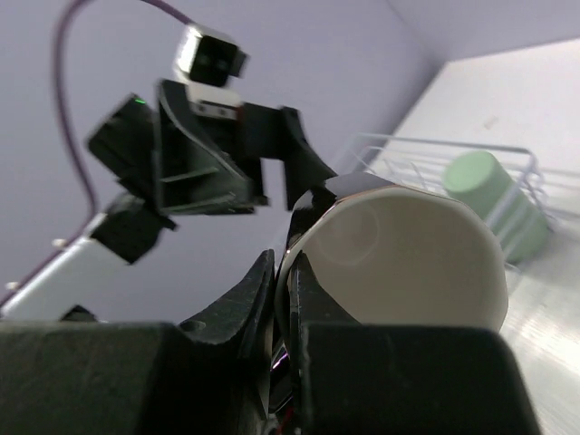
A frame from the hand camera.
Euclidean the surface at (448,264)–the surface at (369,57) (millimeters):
772
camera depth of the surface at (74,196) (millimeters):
678
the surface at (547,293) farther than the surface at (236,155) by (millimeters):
75
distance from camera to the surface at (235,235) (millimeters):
807
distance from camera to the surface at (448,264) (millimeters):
154
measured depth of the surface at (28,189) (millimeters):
650
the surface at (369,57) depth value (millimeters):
815
